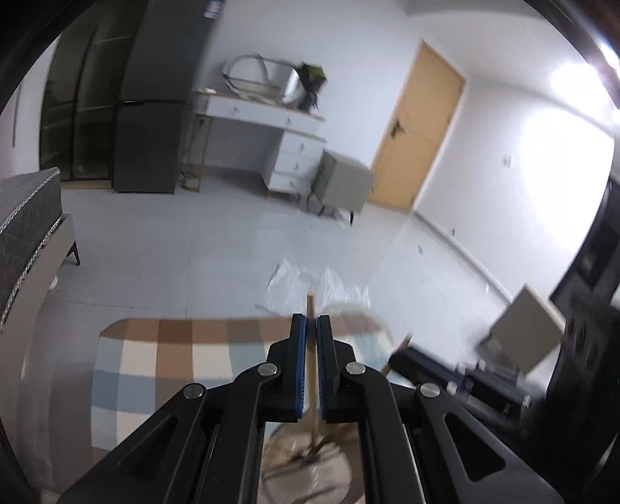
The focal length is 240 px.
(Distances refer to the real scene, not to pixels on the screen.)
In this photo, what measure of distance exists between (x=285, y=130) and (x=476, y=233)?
2.30 meters

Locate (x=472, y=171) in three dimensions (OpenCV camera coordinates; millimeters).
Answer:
(1946, -1106, 2195)

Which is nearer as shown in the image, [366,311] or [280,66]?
[366,311]

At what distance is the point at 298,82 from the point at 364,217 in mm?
1393

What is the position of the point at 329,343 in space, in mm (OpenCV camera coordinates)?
(9, 32, 94)

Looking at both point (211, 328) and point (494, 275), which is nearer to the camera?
point (211, 328)

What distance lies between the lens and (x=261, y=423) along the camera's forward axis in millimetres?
62

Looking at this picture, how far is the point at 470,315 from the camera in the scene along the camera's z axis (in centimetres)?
143.5

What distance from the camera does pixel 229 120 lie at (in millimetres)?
1674

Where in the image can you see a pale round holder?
(337, 481)

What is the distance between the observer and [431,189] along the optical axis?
2.78m

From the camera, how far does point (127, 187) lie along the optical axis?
4.022ft

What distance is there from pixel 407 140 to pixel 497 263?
5.620ft

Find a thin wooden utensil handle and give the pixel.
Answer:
(310,302)

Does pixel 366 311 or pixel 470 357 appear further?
pixel 470 357

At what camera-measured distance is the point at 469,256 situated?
7.641 ft

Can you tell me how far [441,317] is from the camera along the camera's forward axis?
4.256 ft

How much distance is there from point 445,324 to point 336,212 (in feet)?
4.30

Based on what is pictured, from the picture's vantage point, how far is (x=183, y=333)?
362 mm
